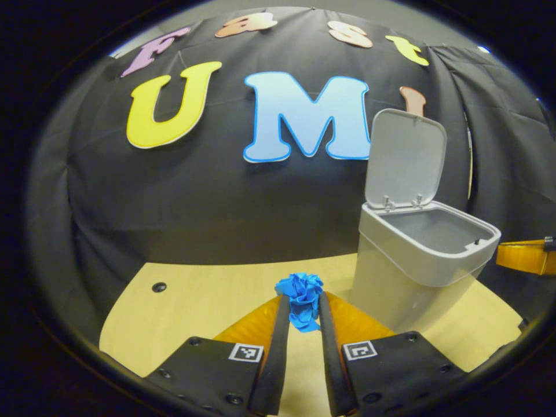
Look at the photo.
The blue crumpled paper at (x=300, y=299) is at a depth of 125 millimetres.
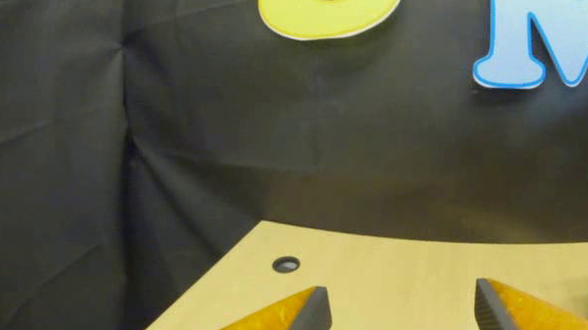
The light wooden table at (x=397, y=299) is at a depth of 473 millimetres.
